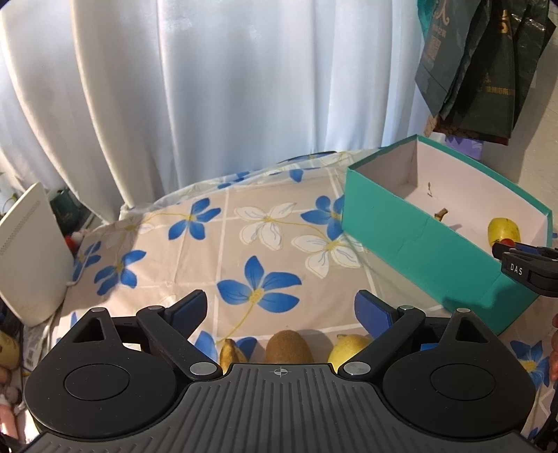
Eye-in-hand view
Operator: What depth does the camera see the spot at pixel (262,129) at? A rough figure will do. Reply in plain English.
Robot: Roughly 21 in from the viewpoint.
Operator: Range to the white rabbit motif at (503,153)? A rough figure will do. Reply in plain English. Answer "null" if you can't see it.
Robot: null
Operator: Looking at this photo, what's the depth of the spot at pixel (391,189)? A rough figure will do. Reply in plain English.
Robot: The camera is 18 in from the spot at pixel (391,189).
Operator: Do you have the yellow fruit in sight?
Robot: Yes
